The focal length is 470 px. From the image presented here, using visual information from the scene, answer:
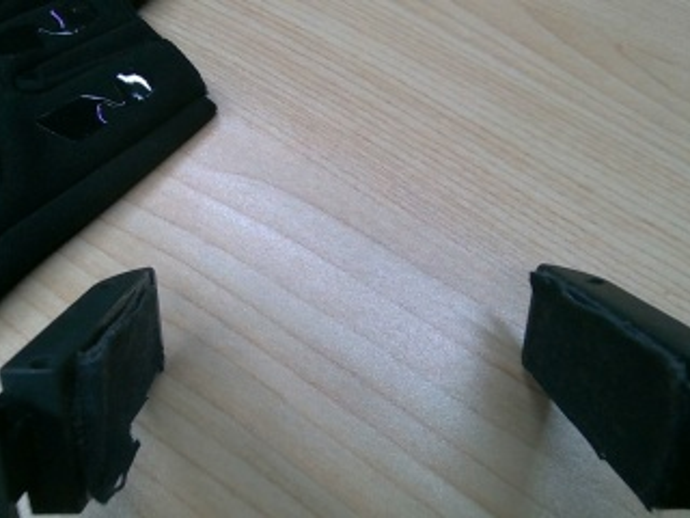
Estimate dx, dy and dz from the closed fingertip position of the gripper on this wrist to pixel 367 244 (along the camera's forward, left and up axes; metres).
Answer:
(0.006, -0.007, 0.010)

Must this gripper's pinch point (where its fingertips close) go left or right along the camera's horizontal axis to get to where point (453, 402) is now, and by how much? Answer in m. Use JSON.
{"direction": "right", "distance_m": 0.025}

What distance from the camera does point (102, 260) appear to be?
0.358 ft

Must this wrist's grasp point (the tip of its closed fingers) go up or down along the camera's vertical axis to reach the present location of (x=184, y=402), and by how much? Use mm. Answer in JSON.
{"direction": "down", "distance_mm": 24}

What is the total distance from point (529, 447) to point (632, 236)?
0.06 m

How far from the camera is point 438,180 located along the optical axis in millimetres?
130

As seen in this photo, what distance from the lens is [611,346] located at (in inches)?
2.80

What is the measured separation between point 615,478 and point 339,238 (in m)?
0.08

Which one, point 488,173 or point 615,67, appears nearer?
point 488,173

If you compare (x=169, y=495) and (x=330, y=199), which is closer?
(x=169, y=495)

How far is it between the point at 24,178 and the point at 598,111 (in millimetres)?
160

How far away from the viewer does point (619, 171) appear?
138mm

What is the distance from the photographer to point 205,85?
130 mm

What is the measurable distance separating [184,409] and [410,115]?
3.97 inches

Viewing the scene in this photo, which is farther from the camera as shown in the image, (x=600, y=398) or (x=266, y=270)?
(x=266, y=270)

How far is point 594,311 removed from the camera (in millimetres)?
74

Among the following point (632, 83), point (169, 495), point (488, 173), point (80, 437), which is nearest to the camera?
point (80, 437)

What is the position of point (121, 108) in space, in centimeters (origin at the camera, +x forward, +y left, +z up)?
(11.8, 5.9, 3.9)

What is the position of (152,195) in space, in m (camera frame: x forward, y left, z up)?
(0.119, 0.051, 0.017)

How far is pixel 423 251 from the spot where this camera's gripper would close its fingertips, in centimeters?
2.4

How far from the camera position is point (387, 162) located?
131 millimetres

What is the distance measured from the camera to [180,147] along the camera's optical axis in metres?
0.13

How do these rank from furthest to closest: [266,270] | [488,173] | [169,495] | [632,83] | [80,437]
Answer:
[632,83] > [488,173] > [266,270] > [169,495] > [80,437]

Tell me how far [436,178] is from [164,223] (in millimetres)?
73

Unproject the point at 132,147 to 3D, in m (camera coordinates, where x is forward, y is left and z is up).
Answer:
(0.118, 0.056, 0.029)

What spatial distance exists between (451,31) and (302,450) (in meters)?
0.14

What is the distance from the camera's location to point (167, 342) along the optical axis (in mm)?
102
